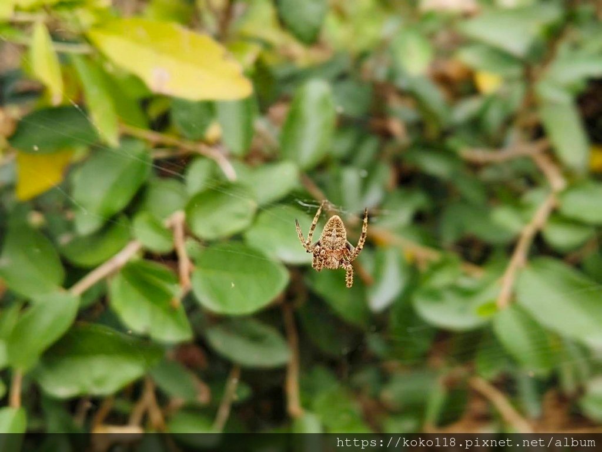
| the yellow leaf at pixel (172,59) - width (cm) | 2 |
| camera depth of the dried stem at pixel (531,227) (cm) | 27 |
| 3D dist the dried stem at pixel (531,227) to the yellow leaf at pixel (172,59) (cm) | 13 |
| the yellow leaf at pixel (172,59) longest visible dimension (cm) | 4 |
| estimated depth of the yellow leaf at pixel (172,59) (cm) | 20 |
